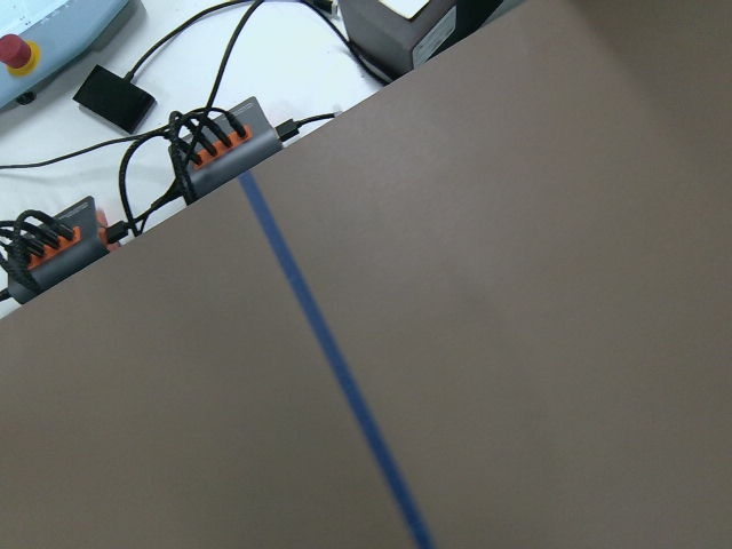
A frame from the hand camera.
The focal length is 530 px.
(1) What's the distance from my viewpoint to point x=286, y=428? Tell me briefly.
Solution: Around 32.9 centimetres.
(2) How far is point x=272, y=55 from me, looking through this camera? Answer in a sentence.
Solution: Its depth is about 51.0 centimetres.
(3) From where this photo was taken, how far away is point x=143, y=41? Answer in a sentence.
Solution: The depth is 52.6 centimetres.
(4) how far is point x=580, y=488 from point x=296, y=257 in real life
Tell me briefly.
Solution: Best guess: 21.9 centimetres.
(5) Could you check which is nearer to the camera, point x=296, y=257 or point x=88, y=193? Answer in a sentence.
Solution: Point x=296, y=257 is in front.
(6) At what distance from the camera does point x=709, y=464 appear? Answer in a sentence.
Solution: It's about 28.9 centimetres away.
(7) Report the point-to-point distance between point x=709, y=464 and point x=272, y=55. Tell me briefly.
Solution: Approximately 47.5 centimetres.
